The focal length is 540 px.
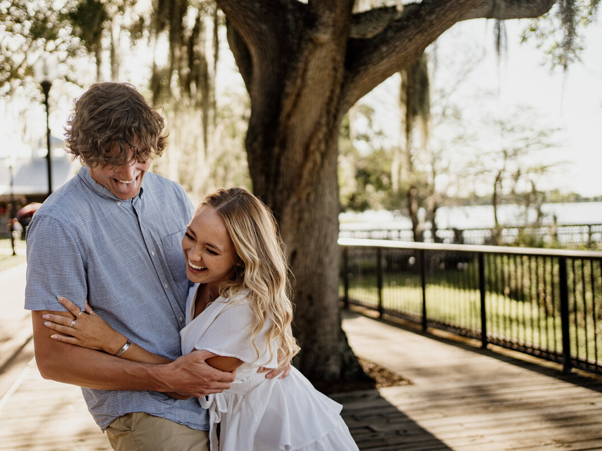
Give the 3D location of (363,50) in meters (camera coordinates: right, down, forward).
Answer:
(0.50, -1.39, 4.29)

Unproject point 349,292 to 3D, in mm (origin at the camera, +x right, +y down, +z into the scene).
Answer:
(810, 1117, 9023)

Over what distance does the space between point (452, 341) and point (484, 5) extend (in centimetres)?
365

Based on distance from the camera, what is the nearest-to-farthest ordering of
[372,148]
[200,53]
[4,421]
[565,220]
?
[4,421] < [200,53] < [565,220] < [372,148]

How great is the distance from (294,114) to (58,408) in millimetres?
2899

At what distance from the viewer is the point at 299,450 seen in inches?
73.1

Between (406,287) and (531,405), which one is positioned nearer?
(531,405)

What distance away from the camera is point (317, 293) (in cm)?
466

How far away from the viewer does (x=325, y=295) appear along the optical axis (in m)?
4.68

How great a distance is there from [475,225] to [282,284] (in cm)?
2193

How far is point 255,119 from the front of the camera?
14.5ft

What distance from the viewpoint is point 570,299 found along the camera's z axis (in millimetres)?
6849

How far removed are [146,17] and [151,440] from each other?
4896 millimetres

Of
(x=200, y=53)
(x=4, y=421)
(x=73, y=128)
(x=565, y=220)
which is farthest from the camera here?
(x=565, y=220)

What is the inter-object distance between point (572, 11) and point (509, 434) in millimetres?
2888

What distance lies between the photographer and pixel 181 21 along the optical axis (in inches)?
208

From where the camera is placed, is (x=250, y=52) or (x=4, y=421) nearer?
(x=4, y=421)

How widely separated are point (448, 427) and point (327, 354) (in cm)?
133

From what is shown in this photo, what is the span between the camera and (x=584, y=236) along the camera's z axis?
12.5 metres

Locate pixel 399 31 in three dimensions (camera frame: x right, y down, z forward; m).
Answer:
(0.74, -1.46, 4.05)

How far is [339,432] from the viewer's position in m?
1.96

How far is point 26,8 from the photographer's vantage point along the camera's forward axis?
6.85 meters

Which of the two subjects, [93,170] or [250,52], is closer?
[93,170]
